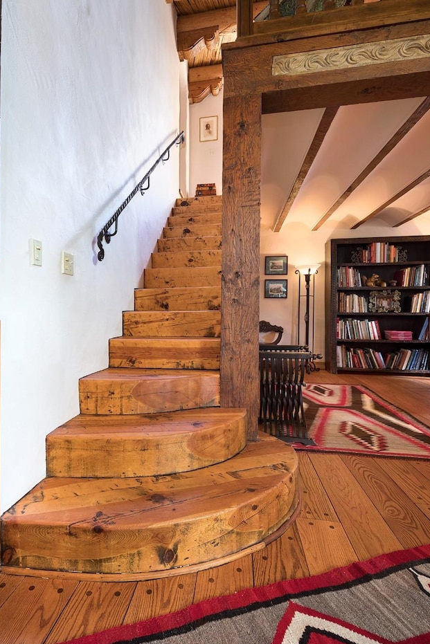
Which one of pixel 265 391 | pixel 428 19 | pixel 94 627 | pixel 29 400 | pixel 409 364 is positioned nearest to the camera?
pixel 94 627

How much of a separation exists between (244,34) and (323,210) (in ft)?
9.49

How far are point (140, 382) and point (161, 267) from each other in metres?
1.66

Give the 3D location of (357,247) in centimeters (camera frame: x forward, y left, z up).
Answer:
(477, -219, 114)

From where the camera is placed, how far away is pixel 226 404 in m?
1.66

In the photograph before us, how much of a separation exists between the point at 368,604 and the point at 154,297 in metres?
2.10

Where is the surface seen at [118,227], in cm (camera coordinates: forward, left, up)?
(219, 68, 67)

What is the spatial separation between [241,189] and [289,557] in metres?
1.62

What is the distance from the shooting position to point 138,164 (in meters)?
2.67

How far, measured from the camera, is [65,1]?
151cm

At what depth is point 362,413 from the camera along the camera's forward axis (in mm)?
2733

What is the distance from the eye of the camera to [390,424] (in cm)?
246

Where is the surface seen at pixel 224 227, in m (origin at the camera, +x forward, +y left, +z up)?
(1.65, -0.05, 0.50)

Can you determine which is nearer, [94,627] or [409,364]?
[94,627]

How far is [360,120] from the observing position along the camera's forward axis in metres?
2.37

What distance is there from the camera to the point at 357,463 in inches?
71.8

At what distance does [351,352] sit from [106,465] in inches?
159

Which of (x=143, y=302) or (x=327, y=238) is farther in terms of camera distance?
(x=327, y=238)

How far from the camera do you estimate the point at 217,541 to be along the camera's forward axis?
3.55 ft

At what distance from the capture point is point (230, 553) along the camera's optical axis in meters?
1.11

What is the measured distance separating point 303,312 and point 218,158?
3205 mm

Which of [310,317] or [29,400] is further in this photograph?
[310,317]

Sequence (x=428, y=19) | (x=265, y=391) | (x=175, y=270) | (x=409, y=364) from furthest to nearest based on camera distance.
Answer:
(x=409, y=364), (x=175, y=270), (x=265, y=391), (x=428, y=19)
